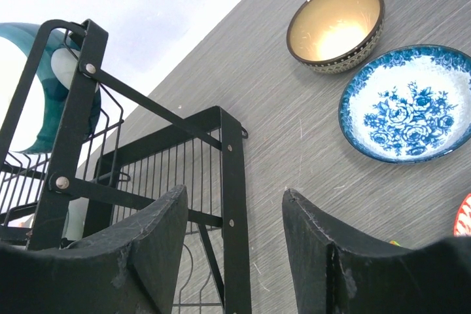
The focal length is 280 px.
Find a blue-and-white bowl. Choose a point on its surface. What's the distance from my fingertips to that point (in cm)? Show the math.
Where the fingertips would meet: pixel (234, 194), depth ≈ 14.9 cm
Blue-and-white bowl: pixel (415, 101), depth ≈ 29.0 cm
Ahead = object depth - fingertip depth = 29.0 - 14.9 = 14.1 cm
Right of the fingertips ≈ 18.4 cm
Down from the fingertips ≈ -7.9 cm
Total distance = √(ahead² + right² + down²) = √(14.1² + 18.4² + (-7.9)²) = 24.5 cm
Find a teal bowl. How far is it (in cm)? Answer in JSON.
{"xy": [12, 91], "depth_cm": 20.8}
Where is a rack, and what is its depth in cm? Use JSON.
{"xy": [231, 164], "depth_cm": 36.2}
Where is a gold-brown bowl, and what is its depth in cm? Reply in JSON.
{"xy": [335, 29], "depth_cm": 35.8}
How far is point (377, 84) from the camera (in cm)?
29.7
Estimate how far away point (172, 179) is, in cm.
47.8
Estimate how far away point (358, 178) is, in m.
0.310
